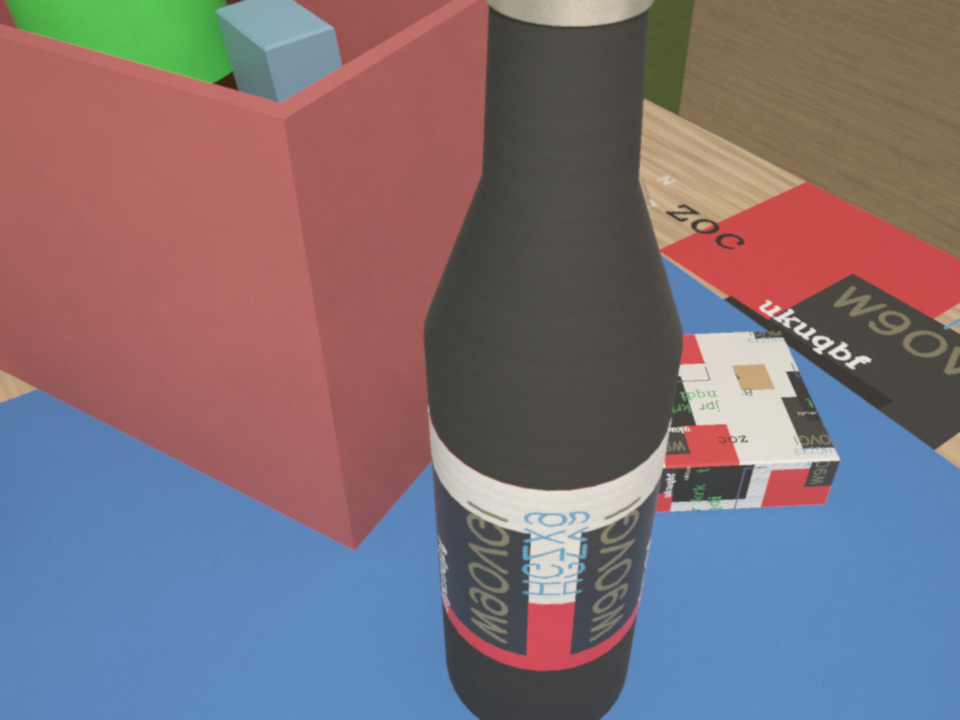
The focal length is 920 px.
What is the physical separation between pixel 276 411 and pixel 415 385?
5.3 centimetres

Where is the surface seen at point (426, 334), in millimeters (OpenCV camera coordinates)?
(-12, -6, 210)

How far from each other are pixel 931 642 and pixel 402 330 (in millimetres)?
204

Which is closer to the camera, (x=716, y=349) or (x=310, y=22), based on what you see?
(x=310, y=22)

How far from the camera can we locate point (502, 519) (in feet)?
0.710

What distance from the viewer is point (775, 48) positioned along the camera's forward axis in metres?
2.321

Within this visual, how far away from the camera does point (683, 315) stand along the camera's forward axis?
43.8cm

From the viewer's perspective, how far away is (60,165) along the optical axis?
29.0cm

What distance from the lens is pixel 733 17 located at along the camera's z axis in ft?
8.137

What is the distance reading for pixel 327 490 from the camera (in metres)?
0.321

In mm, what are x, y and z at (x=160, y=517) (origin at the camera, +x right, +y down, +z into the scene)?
(-121, 60, 349)

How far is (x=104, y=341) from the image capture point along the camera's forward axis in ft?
1.131

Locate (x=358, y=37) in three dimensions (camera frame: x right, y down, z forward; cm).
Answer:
(-5.9, -15.7, 44.8)

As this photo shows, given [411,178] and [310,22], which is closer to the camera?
[411,178]

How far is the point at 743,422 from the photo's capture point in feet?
1.138

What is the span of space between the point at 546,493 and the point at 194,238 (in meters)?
0.138

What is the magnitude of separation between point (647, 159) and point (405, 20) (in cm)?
19.0

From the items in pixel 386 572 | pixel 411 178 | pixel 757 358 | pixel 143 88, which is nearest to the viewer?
pixel 143 88

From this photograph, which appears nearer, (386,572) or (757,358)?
(386,572)

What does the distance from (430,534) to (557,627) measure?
107 millimetres

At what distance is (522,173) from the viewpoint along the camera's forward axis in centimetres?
17.3

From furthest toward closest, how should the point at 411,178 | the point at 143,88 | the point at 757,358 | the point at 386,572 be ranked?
the point at 757,358 > the point at 386,572 > the point at 411,178 > the point at 143,88

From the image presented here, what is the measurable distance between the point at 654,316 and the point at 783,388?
18.8 cm
